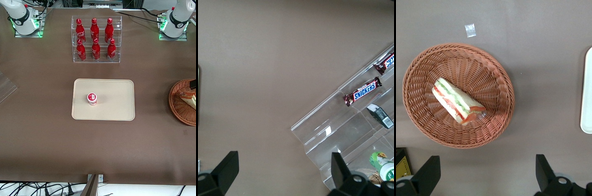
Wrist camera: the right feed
- Quick check: fingertips to the reddish-brown wicker basket near (422,70), along the approach axis, how far?
- Approximately 28.6 centimetres.
- How far left/right must the TCP travel to sit in line with the reddish-brown wicker basket near (422,70)?
- Left 19.0 centimetres.
- wrist camera vertical offset from the tool axis to the reddish-brown wicker basket near (422,70)
- Up 7.9 centimetres.
